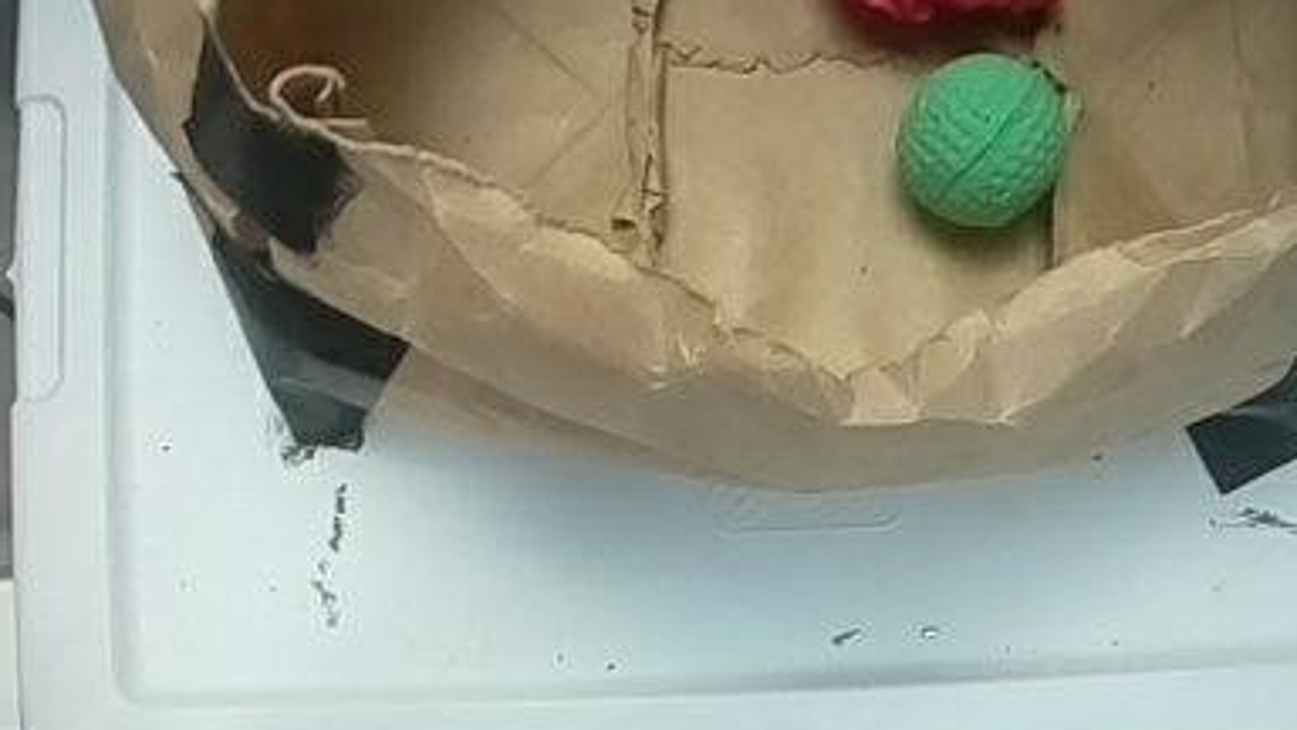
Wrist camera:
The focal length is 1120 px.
Input: In a mirror-image copy of the picture, is the white lid farther left than the green ball?
A: no
B: yes
Output: A
Input: When shrinking the frame from the right edge only, which survives the crop longest, the green ball or the white lid?
A: the white lid
B: the green ball
Output: A
